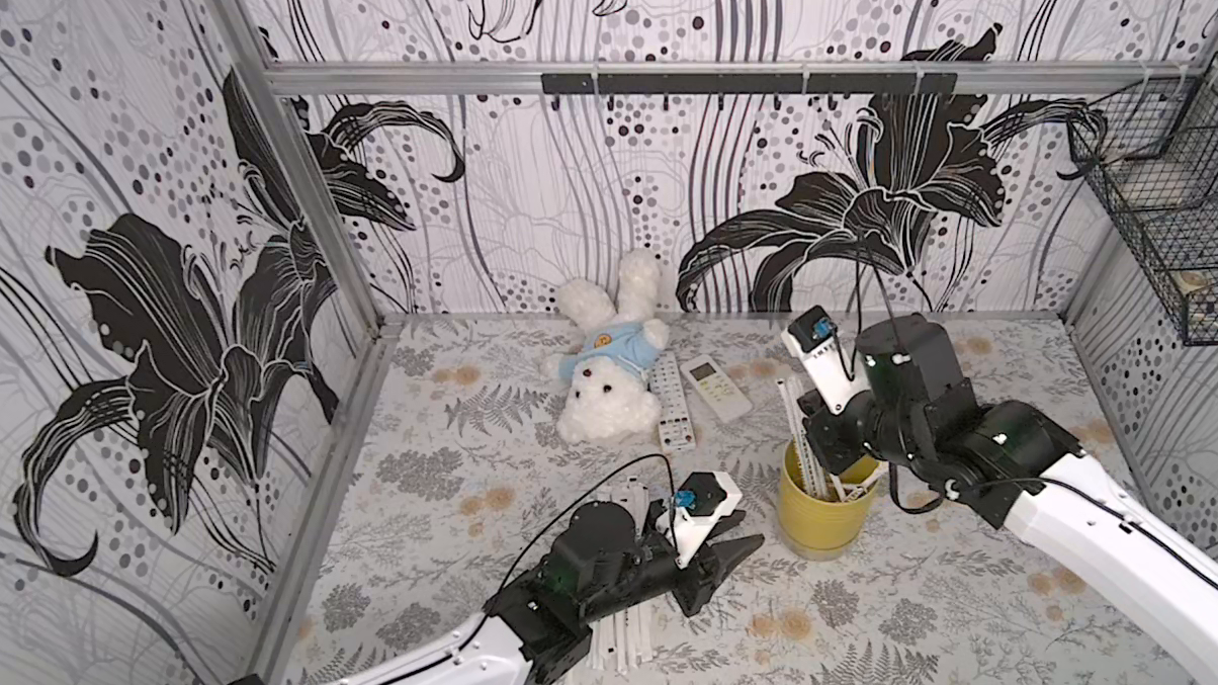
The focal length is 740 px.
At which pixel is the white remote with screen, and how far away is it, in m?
(710, 382), 1.134 m
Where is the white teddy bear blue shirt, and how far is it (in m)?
(611, 395), 1.022 m
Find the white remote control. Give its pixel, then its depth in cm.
(672, 421), 108.0 cm
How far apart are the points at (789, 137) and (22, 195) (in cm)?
83.5
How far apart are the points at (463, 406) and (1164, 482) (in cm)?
102.6
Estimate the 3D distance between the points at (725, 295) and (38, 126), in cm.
88.2
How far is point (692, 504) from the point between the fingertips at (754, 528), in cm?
13.8
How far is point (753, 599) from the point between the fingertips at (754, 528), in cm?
20.4
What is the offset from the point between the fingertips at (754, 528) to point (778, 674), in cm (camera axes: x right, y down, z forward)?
3.8, 19.1, 10.5
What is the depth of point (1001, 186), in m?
1.10
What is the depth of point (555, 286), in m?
1.22
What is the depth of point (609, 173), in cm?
107.4
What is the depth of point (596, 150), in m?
1.05
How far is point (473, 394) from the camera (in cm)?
114.2
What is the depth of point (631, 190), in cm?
110.0
